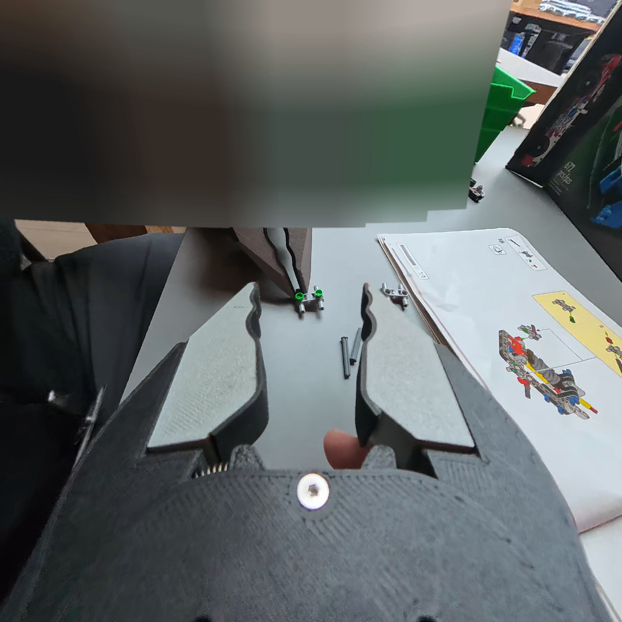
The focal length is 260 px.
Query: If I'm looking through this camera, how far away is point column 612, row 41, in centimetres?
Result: Approximately 31.9 cm.
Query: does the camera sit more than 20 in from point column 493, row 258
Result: No.
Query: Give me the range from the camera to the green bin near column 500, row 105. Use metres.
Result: Approximately 0.369 m.
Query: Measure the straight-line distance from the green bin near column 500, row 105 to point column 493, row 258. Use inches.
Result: Approximately 9.9 in.
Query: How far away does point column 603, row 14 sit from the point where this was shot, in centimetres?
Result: Approximately 239.2 cm.
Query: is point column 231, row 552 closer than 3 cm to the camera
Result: No.
